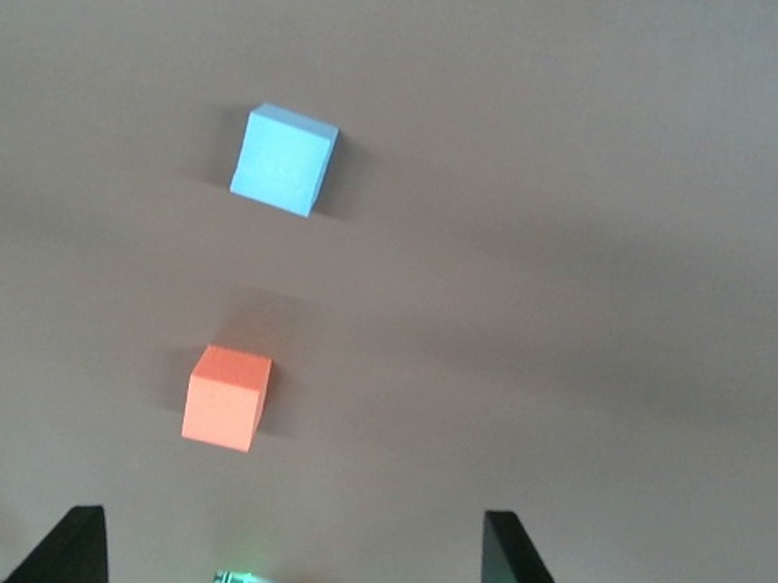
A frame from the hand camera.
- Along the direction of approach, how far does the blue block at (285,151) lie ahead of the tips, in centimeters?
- 31.3 cm
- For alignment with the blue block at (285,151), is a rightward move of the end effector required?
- No
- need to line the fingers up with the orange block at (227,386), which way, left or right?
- Left
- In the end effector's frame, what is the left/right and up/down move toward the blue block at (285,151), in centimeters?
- Left: 2.8 cm and up: 12.4 cm
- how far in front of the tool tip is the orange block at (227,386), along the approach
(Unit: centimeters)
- 37.2 cm
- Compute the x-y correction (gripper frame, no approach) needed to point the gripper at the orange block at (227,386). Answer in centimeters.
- Left: 8.3 cm and down: 6.4 cm
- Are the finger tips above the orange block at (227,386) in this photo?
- No
